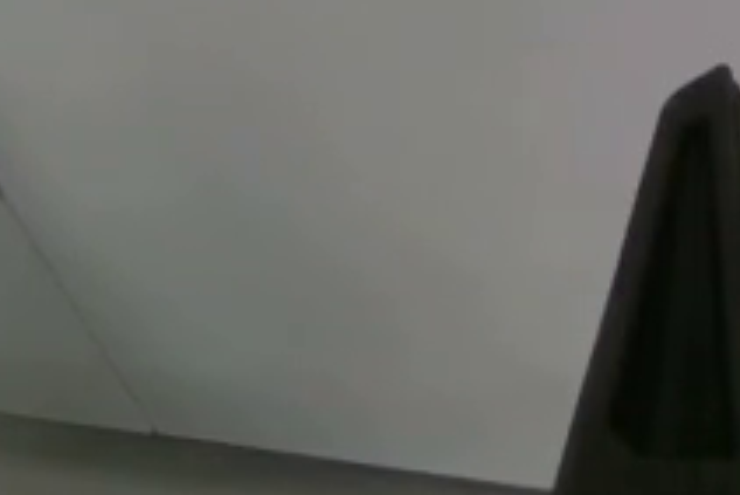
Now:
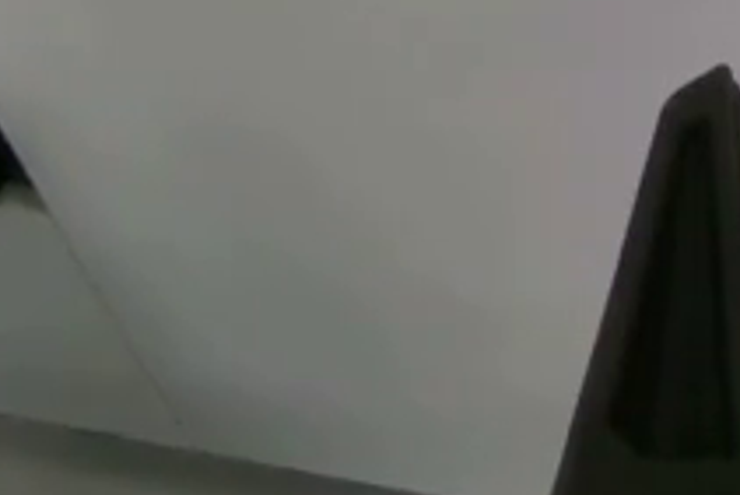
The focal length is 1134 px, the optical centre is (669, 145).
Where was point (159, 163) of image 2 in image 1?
[111, 141]
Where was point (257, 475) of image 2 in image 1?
[222, 461]
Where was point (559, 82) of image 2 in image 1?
[500, 41]
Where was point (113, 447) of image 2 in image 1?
[77, 440]
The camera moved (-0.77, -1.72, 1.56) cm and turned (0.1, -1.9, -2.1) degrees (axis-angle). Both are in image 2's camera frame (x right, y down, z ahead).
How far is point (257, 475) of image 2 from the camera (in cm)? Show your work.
In image 1: (222, 461)
Lens distortion: small
Corrected for the turn = (222, 461) rotated by (-0.1, 1.9, 2.1) degrees = (254, 443)
Parallax in y = 443 - 475 = -32 px
Pixels from centre = 443 - 145 = 298 px
Depth = (focal length * move down - pixels from centre * move ahead) / parallax = (1134 * (-1.72) - 298 * 1.56) / (-32) = (-1950.48 - 464.88) / (-32) = -2415.36 / (-32) = 75.5 cm
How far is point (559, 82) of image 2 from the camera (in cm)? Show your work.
In image 1: (500, 41)
Lens distortion: small
Corrected for the turn = (500, 41) rotated by (-0.1, 1.9, 2.1) degrees = (542, 38)
Parallax in y = 38 - 82 = -44 px
Pixels from centre = 38 - 145 = -107 px
Depth = (focal length * move down - pixels from centre * move ahead) / parallax = (1134 * (-1.72) - (-107) * 1.56) / (-44) = (-1950.48 - (-166.92)) / (-44) = -1783.56 / (-44) = 40.5 cm
